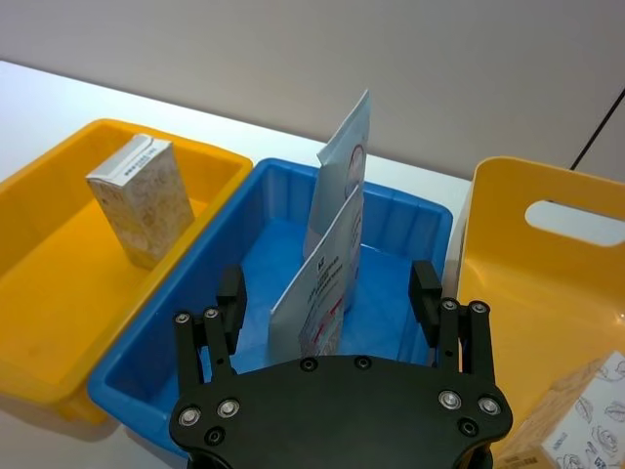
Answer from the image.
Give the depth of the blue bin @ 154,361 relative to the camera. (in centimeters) Around 25.4 cm
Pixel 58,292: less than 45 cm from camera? Yes
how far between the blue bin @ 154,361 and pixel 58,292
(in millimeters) Around 133 mm
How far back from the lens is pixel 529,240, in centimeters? Around 33.8 cm
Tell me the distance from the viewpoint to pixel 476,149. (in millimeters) Around 456 mm
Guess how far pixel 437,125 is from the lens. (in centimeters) Around 44.8 cm
